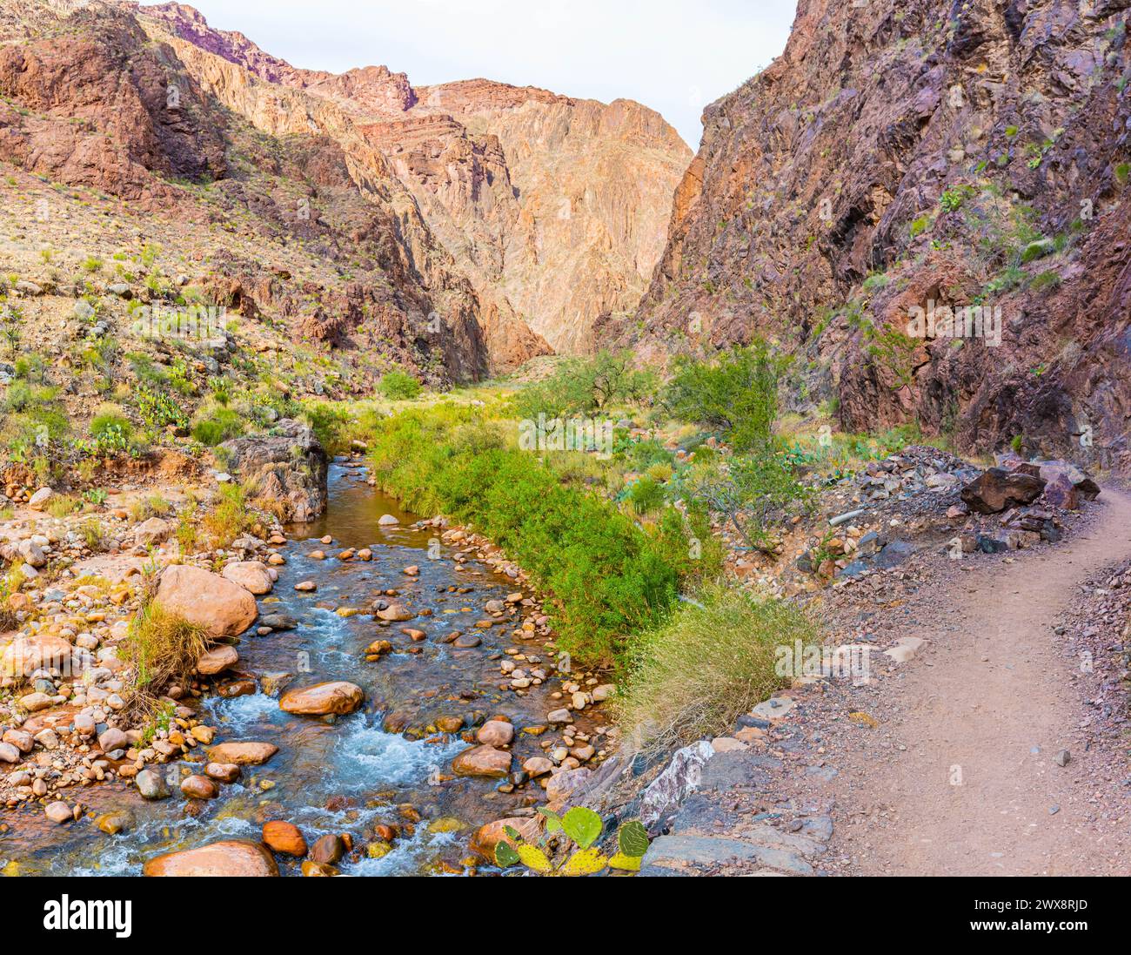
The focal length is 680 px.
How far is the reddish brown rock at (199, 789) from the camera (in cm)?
623.2
